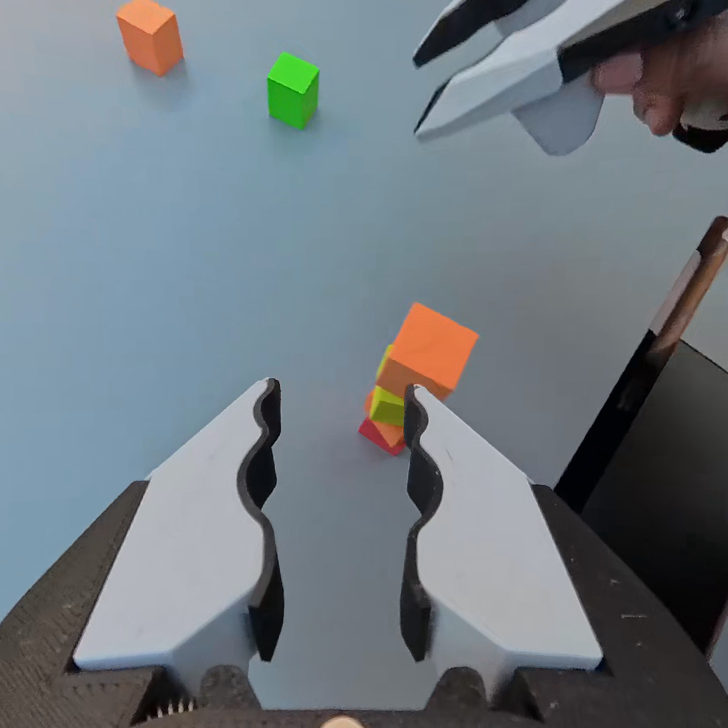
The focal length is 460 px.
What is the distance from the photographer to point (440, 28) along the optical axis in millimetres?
245

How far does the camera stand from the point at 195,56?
345mm

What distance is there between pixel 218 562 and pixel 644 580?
0.864 ft

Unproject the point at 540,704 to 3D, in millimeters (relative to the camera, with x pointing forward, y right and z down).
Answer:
(53, 22, 44)

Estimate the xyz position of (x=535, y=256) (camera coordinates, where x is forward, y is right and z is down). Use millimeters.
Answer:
(324, 112, -66)

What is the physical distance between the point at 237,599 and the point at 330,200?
285 mm

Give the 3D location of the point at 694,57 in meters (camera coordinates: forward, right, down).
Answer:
(0.201, 0.125, -0.113)

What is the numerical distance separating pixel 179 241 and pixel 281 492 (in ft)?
0.531

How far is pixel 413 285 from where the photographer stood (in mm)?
298

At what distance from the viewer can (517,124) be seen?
14.58 inches

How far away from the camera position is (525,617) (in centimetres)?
6.3

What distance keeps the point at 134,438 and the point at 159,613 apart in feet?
0.625

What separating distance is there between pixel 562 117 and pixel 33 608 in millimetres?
255

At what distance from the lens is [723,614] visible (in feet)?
0.791

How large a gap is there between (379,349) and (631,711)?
0.230 meters

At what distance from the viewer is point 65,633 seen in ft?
0.191

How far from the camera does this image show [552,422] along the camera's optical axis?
0.274 metres

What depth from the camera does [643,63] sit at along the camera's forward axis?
0.210 meters
